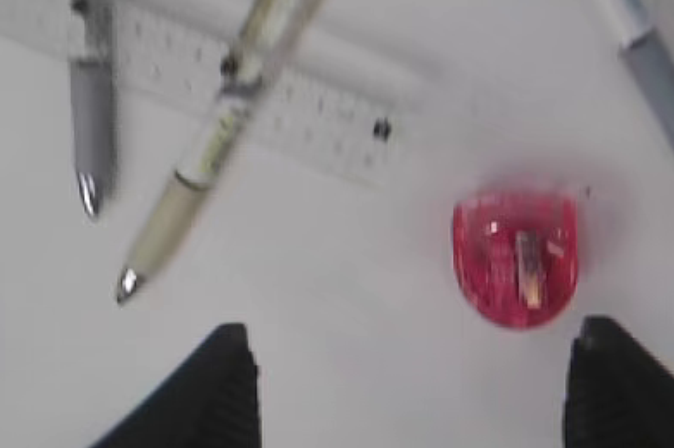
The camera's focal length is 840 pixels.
To line up with the sharpener at column 519, row 257, the gripper must shift right.
Only counting the approach direction, the sharpener at column 519, row 257 is forward of the fingertip plane by 115 millimeters.
